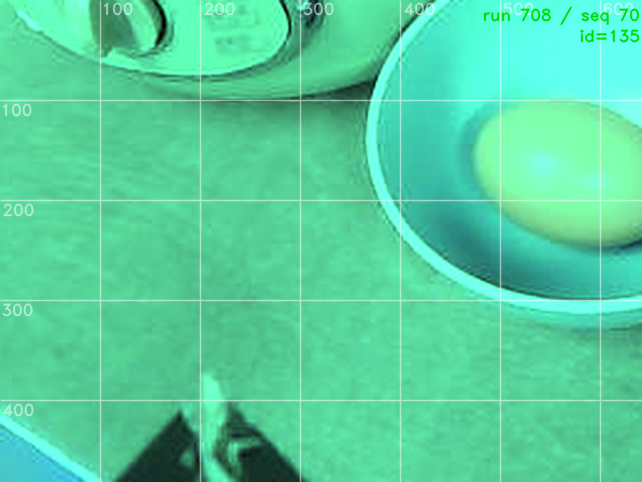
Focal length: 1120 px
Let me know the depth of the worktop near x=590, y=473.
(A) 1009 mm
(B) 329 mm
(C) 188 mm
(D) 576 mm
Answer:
B
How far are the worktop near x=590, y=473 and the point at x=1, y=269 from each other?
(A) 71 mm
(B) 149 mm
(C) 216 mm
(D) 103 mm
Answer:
C
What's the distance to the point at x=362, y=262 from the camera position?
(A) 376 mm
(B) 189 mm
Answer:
A
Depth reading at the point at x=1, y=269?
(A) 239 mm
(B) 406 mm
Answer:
B
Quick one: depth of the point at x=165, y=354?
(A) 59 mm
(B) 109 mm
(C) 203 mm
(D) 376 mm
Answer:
D
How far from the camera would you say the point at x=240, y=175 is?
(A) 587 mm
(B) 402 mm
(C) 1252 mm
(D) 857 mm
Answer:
B
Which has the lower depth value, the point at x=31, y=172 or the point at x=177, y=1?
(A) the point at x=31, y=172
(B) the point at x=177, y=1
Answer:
B
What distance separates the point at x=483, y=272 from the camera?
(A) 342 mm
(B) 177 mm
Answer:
A
